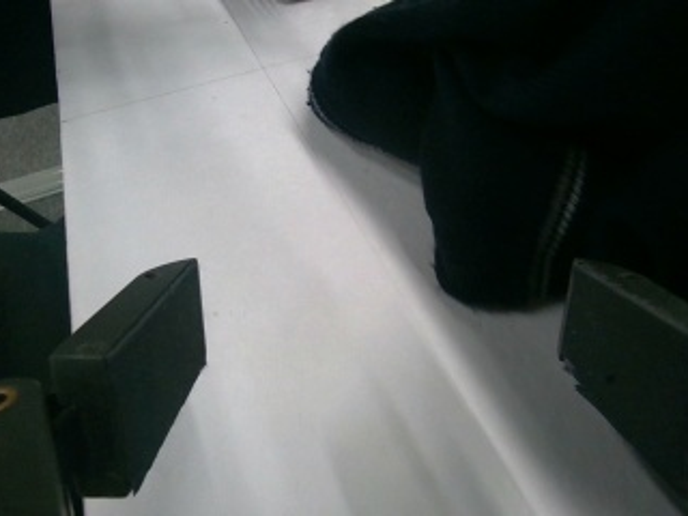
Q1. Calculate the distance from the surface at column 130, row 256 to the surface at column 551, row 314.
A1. ~6.1 inches

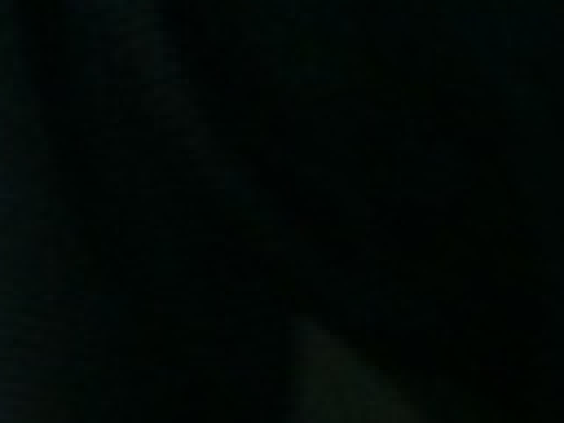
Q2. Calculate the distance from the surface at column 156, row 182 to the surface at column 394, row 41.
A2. ~1.1 inches

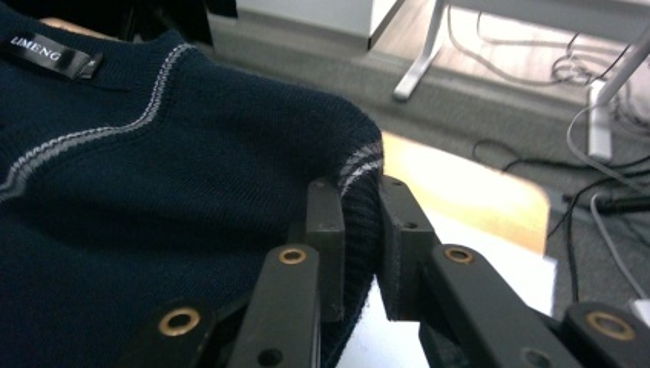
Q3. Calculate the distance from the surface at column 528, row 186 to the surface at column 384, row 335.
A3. ~9.2 inches

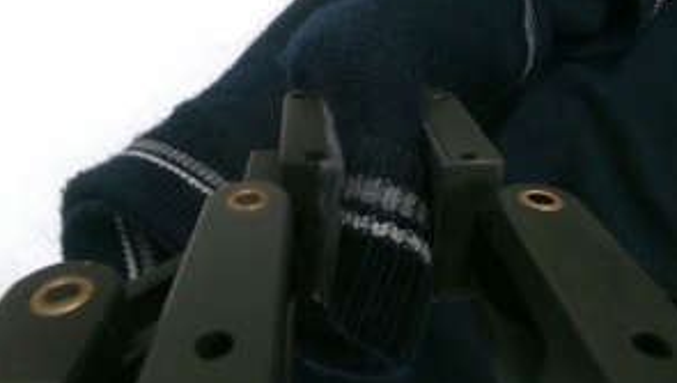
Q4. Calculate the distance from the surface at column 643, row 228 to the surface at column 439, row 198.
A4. ~7.2 inches

